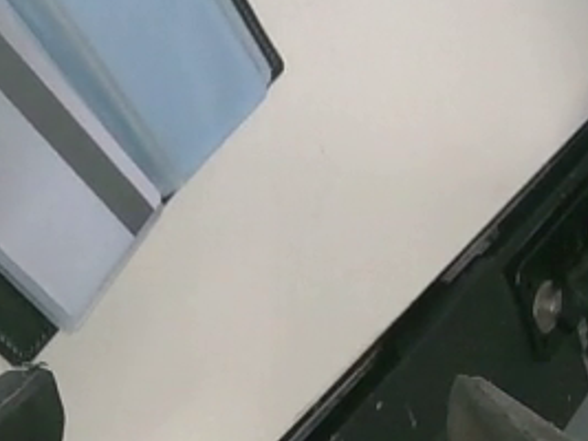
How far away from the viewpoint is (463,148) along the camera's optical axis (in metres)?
0.44

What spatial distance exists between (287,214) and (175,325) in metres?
0.07

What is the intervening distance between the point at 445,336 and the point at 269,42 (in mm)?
179

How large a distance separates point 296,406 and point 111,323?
0.10 metres

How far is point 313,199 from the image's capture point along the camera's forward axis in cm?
36.5

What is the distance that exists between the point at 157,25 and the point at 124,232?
7.1 centimetres

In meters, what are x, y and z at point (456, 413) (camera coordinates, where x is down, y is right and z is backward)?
(0.031, 0.026, -0.138)

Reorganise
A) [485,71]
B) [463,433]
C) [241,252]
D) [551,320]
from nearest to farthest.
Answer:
1. [463,433]
2. [241,252]
3. [485,71]
4. [551,320]

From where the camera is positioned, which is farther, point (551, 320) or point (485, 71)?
point (551, 320)

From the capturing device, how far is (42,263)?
0.26 m

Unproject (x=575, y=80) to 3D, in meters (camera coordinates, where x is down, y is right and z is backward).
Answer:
(-0.081, 0.165, -0.513)

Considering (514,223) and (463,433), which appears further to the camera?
(514,223)

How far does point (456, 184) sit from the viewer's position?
0.44m

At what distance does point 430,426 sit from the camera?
429 millimetres

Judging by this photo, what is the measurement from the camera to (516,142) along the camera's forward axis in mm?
473

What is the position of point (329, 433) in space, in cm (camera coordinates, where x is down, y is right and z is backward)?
(9.5, 1.6, -38.1)

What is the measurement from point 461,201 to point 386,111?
73 mm

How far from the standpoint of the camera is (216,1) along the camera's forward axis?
1.037 ft

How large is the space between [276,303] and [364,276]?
5.5 centimetres

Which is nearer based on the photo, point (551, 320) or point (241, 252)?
point (241, 252)

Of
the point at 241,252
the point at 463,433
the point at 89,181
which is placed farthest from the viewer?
the point at 241,252

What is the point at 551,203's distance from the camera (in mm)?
500

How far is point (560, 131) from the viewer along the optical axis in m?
0.50
